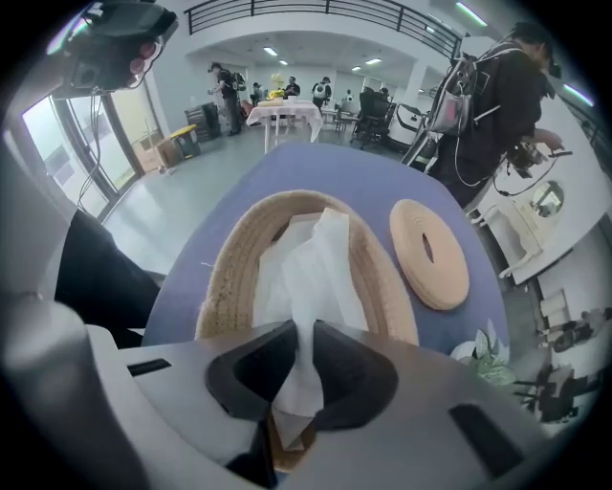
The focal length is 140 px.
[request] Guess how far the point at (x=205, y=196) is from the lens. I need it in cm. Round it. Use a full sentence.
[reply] In camera coordinates, the point at (x=205, y=196) has a depth of 141cm.
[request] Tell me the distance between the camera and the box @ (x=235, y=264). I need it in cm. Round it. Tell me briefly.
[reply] In camera coordinates, the box @ (x=235, y=264) has a depth of 12cm.
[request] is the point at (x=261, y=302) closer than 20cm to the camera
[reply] Yes.
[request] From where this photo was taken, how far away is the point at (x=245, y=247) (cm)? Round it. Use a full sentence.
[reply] Seen from the camera, the point at (x=245, y=247) lies at a depth of 12cm.
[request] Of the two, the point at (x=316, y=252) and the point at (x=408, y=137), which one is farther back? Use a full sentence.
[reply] Between the point at (x=316, y=252) and the point at (x=408, y=137), the one lying at greater depth is the point at (x=408, y=137).
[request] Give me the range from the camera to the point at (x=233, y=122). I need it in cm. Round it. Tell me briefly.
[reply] The point at (x=233, y=122) sits 226cm from the camera.
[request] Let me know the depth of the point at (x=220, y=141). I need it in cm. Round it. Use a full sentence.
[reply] The camera's distance to the point at (x=220, y=141) comes out to 228cm.
